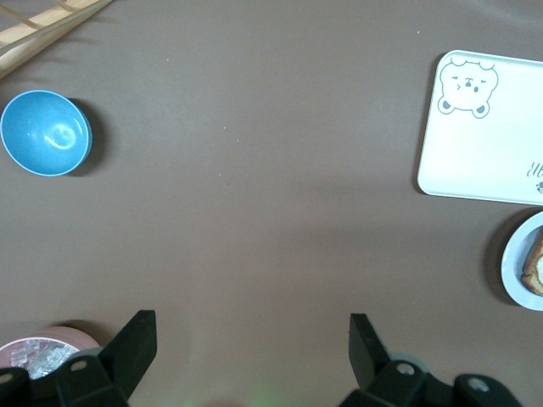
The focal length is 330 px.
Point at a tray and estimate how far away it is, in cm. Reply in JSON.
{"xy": [484, 137], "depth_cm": 63.4}
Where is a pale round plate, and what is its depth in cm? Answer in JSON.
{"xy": [521, 242], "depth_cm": 65.3}
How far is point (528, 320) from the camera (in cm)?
72.1
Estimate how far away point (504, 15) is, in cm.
59.7
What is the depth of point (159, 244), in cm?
62.2
